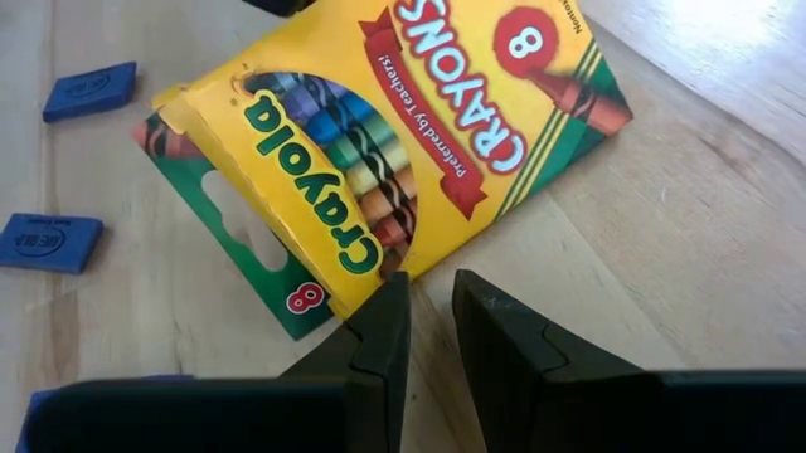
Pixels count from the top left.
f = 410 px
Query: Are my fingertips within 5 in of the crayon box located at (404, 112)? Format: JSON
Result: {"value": true}
